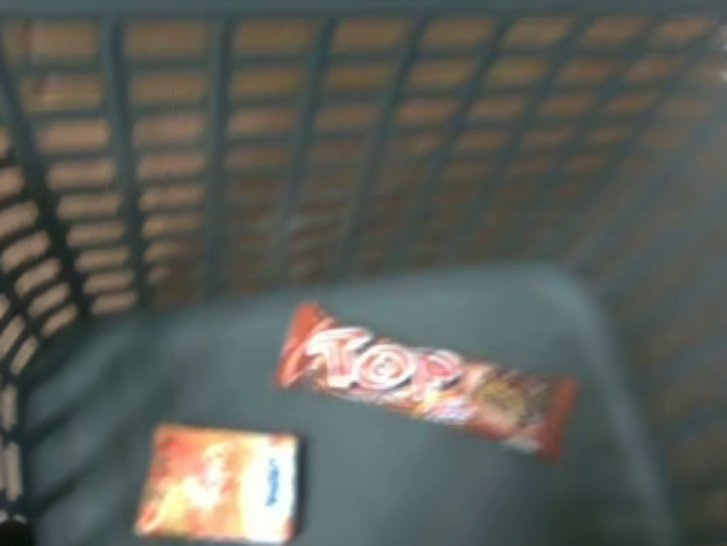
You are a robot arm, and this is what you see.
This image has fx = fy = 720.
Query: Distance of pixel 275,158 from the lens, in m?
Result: 0.315 meters
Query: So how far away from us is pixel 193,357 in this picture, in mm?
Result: 412 millimeters
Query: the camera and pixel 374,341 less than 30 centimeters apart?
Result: no
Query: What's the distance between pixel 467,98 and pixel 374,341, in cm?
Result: 15.5 centimeters
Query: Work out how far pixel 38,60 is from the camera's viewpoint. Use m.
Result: 0.237 meters
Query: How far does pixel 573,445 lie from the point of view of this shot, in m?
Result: 0.434 meters
